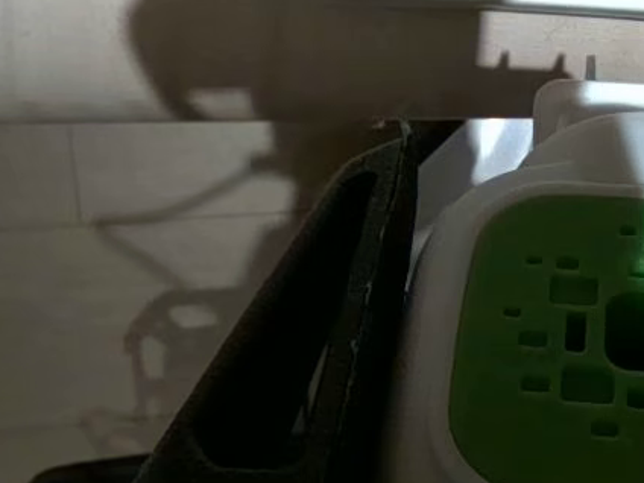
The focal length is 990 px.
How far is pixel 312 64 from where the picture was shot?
0.750 ft

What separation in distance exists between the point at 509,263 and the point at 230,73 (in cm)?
14.9

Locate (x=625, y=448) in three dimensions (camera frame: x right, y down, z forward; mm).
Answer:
(24, 17, 77)

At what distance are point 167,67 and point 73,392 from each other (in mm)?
870

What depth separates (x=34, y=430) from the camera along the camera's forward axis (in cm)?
107.0

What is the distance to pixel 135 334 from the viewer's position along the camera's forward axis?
1.037 metres

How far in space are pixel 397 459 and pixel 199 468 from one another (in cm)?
1.6

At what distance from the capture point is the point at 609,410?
3.13 inches

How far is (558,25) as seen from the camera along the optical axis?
22.1 cm

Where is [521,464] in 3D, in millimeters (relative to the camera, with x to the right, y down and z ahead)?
(16, 18, 78)

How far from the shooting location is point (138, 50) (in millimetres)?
230

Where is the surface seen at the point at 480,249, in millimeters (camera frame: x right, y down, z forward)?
(15, 1, 93)

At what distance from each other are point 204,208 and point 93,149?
4.46 inches

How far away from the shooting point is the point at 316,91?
231mm

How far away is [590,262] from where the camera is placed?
0.089m

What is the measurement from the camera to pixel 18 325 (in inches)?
40.86
